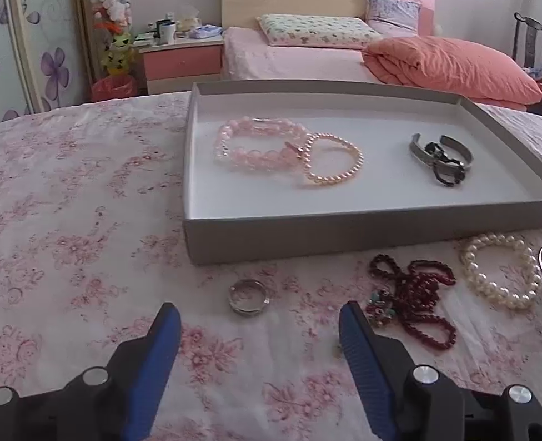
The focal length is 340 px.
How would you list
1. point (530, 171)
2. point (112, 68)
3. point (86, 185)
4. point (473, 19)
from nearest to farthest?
point (86, 185) → point (530, 171) → point (112, 68) → point (473, 19)

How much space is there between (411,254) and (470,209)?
0.049 meters

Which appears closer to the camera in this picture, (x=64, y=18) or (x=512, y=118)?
(x=512, y=118)

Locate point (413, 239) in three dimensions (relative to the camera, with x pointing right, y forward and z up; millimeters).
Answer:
(92, 206, -12)

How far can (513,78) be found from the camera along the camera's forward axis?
105.3 cm

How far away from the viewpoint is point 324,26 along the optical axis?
1645 mm

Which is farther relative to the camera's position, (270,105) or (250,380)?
(270,105)

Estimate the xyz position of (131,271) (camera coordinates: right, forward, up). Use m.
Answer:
(-0.080, 0.185, -0.029)

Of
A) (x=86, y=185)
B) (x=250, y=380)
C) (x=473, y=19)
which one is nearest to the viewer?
(x=250, y=380)

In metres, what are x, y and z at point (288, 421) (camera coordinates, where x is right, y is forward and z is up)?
(0.008, 0.130, -0.087)

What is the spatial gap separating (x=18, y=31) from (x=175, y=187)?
1388 millimetres

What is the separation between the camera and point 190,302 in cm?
17.3

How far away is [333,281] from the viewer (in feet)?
0.617

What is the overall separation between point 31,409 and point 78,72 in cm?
214.2

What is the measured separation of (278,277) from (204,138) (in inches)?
6.25

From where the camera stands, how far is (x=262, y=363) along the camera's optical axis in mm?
150

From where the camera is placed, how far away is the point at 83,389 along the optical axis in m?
0.064

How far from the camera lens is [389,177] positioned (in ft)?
0.871

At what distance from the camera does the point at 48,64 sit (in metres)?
1.258

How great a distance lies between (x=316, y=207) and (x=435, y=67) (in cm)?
110.9

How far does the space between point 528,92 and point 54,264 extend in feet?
5.292

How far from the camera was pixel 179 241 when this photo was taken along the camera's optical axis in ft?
0.673

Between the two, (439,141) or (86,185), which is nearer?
(86,185)
